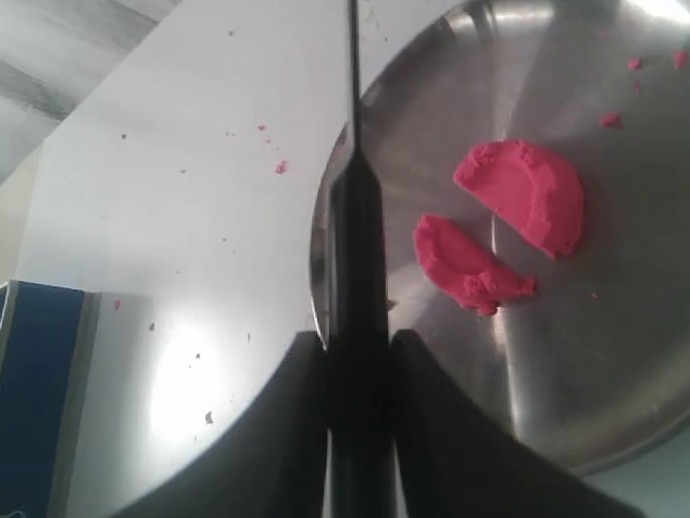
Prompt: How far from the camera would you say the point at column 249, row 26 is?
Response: 594mm

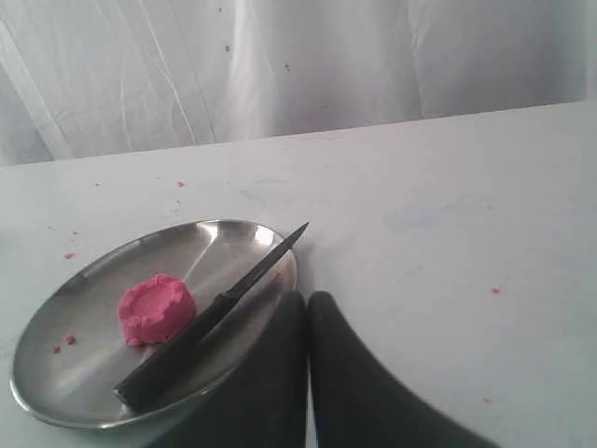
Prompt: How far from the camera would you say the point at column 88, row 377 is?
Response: 383mm

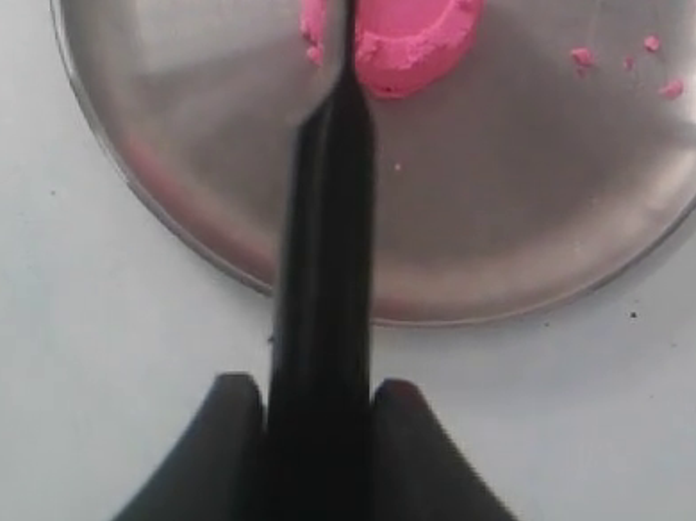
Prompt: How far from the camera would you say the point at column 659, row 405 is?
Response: 330mm

